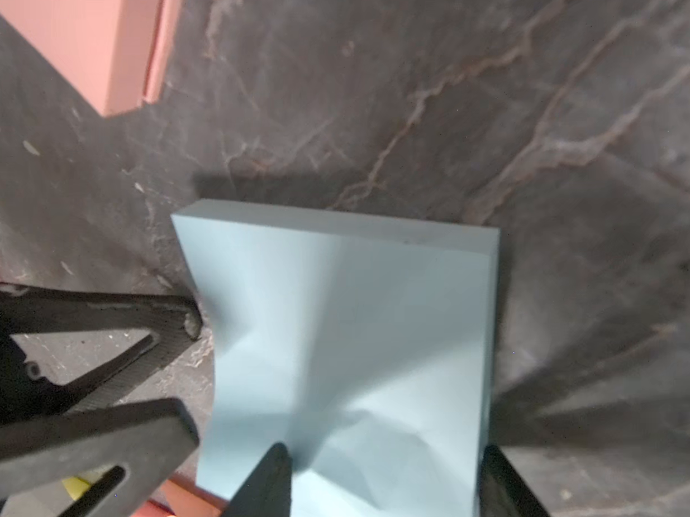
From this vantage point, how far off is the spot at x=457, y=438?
Approximately 8.1 centimetres
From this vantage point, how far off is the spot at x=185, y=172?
Approximately 10.5 centimetres
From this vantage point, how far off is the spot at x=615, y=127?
Approximately 5.3 centimetres
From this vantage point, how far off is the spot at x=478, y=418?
Approximately 7.8 centimetres
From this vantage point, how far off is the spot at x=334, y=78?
Approximately 7.2 centimetres
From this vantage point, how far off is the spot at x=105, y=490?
Approximately 9.0 centimetres
